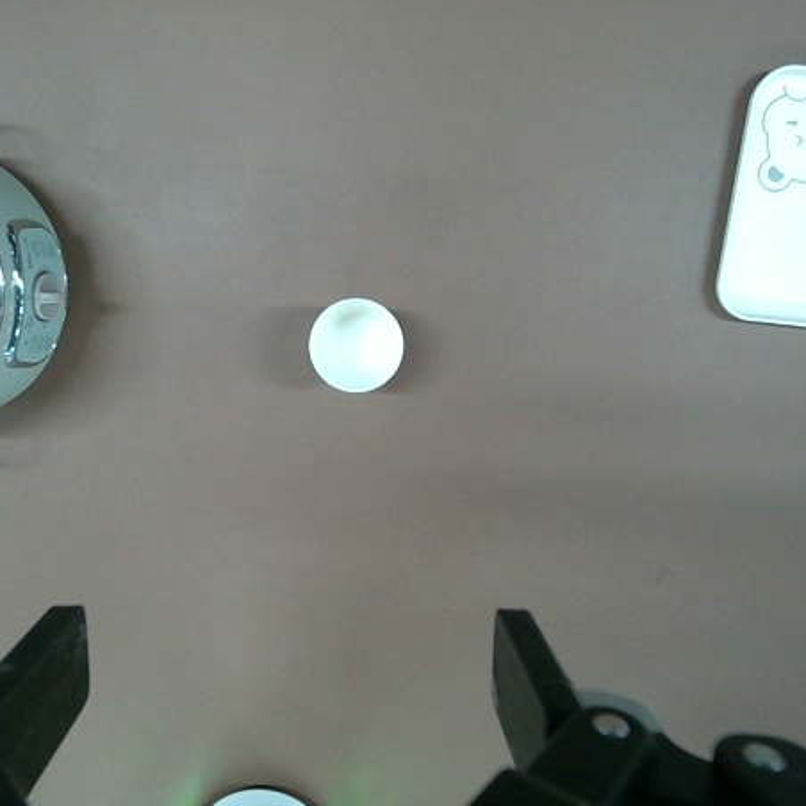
How far does the cup near (357, 334) sit to either side of the jaws? Give it in m. Leave out the unit. Use signs: + is right.
0.029
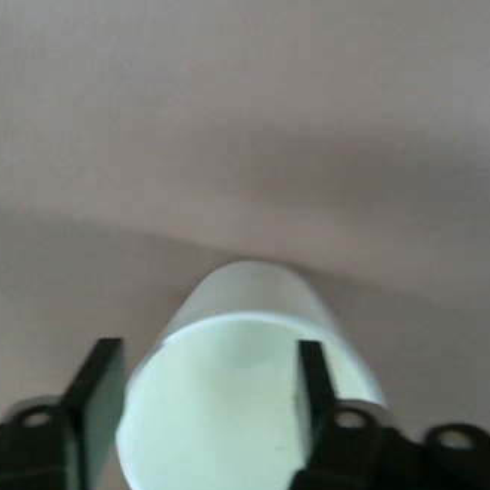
How far does the cup sit to either side of the jaws? Give it in m. Leave out the unit. Positive means right.
-0.003
